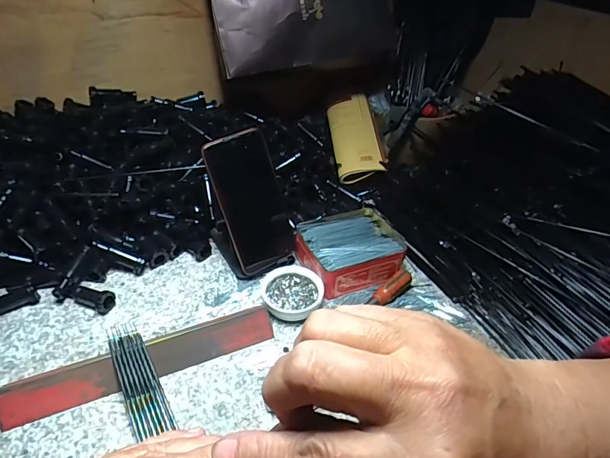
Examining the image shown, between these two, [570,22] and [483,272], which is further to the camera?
[570,22]

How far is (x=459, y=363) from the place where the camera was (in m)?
0.149

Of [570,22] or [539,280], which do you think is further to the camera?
[570,22]

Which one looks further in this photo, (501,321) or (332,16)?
(332,16)

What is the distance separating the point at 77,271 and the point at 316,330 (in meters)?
0.447

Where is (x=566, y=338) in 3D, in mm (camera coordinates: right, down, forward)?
(294, 123, 474)

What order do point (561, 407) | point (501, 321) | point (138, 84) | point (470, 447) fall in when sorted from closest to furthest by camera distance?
point (470, 447)
point (561, 407)
point (501, 321)
point (138, 84)

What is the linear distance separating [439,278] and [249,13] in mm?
455

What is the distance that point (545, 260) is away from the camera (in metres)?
0.522

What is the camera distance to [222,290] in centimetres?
52.6

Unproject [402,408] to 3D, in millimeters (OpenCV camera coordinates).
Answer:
(31, 58, 136)

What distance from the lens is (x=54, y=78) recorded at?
0.618m

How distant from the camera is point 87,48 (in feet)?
2.016

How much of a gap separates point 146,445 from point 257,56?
551 mm

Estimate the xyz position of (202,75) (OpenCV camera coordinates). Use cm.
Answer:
(-17.4, -25.9, 71.0)

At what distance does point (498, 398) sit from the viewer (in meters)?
0.151

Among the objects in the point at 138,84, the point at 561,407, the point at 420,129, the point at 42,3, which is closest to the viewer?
the point at 561,407

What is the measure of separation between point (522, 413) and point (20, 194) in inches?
22.86

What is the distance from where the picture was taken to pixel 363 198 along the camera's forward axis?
693mm

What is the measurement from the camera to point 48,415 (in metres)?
0.391

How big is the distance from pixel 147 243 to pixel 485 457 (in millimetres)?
496

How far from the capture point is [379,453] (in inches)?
5.29

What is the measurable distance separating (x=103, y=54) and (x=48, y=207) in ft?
0.828
